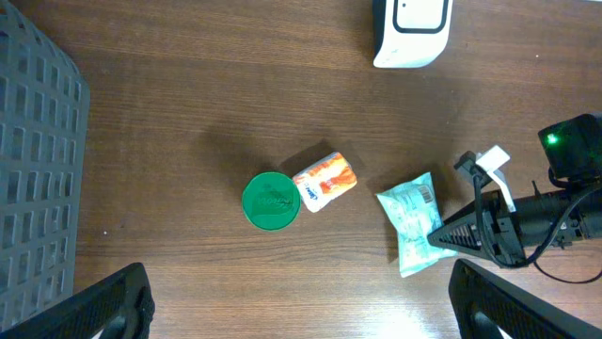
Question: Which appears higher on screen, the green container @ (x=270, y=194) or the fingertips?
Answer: the green container @ (x=270, y=194)

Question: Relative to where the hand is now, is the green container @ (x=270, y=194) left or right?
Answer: left

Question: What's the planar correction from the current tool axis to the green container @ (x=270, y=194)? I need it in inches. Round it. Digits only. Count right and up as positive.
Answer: (-1, -4)

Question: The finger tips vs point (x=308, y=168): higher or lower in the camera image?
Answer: lower

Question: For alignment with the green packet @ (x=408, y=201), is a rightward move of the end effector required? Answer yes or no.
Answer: yes

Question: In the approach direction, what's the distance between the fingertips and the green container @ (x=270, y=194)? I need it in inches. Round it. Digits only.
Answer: 9

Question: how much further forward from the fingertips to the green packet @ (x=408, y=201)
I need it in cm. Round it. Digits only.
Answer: 28

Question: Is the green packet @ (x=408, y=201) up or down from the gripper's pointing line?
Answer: down

